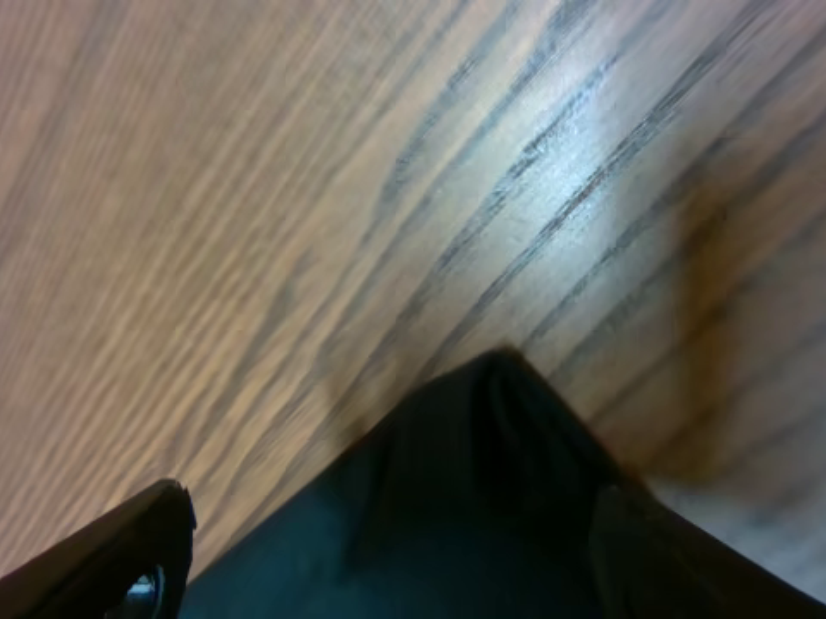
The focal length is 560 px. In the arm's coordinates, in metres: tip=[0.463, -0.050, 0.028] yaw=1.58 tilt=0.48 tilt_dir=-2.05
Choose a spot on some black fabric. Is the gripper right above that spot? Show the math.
Black fabric: pixel (436, 530)
Where the gripper would land: (446, 444)
Gap right in the picture ≈ -0.003 m
Gap up in the picture ≈ -0.022 m
Picture right, in the arm's axes = (cos(yaw), sin(yaw)) = (cos(1.58), sin(1.58)) = (-0.009, 1.000)
Picture up, in the arm's axes = (-sin(yaw), cos(yaw)) = (-1.000, -0.009)
Move = gap right × picture right + gap up × picture up = -0.003 × (-0.009, 1.000) + (-0.022) × (-1.000, -0.009) = (0.022, -0.003) m
New position = tip + move = (0.463, -0.050) + (0.022, -0.003) = (0.485, -0.053) m
Length of the move = √(0.022² + (-0.003)²) = 0.022 m
Lined up (within 0.02 m)? 0.022 ≥ 0.02, so no
